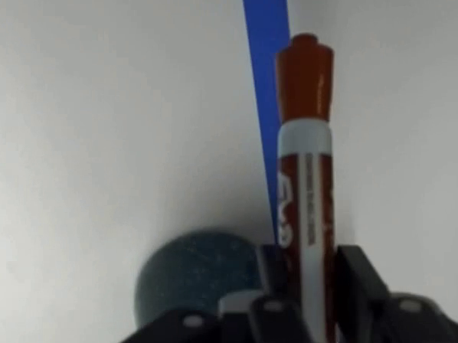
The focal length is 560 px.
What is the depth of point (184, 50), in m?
0.298
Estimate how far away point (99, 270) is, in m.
0.346
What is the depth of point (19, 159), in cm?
30.4
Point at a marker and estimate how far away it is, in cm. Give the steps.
Pixel: (305, 209)
Edge pixels: (278, 200), (332, 200)
Size in pixels = 332 - 278 = 54 px
Physical size ≈ 1.7 cm
Depth = focal length · physical size / size in pixels = 560 · 1.7 / 54 = 17.6 cm
